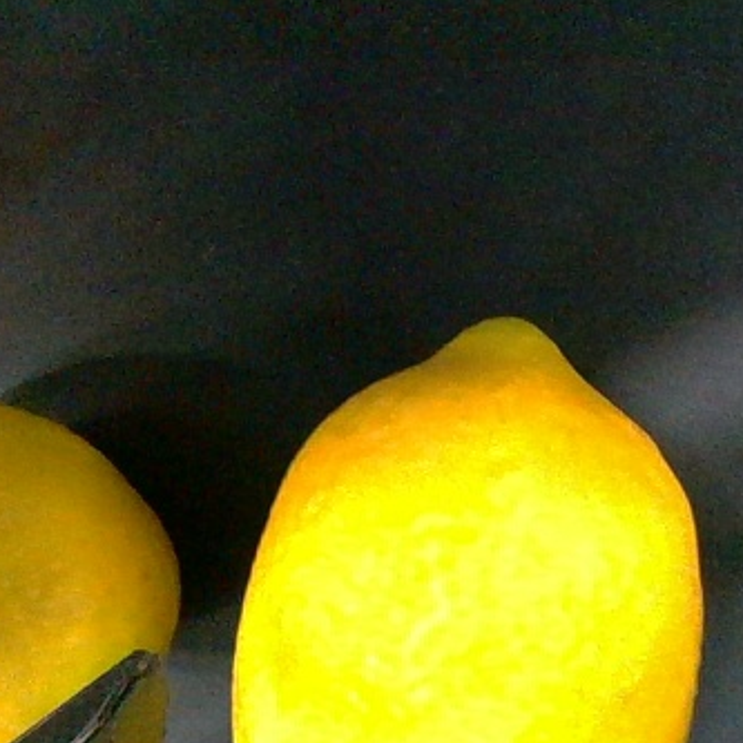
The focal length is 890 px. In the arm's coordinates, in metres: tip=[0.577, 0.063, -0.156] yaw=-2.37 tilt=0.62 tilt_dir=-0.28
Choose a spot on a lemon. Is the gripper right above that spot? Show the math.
Lemon: at (471, 639)
Going straight down, the gripper lands at: (538, 687)
Error right in the picture ≈ -0.006 m
Error up in the picture ≈ 0.006 m
Picture right, in the arm's axes = (cos(yaw), sin(yaw)) = (cos(-2.37), sin(-2.37)) = (-0.717, -0.697)
Picture up, in the arm's axes = (-sin(yaw), cos(yaw)) = (0.697, -0.717)
Move = error right * picture right + error up * picture up = -0.006 * (-0.717, -0.697) + 0.006 * (0.697, -0.717) = (0.008, 0.000) m
Target = tip + move = (0.577, 0.063) + (0.008, 0.000) = (0.585, 0.063) m
Length of the move = sqrt(0.008^2 + 0.000^2) = 0.008 m
Lined up (within 0.02 m)? 0.008 < 0.02, so yes
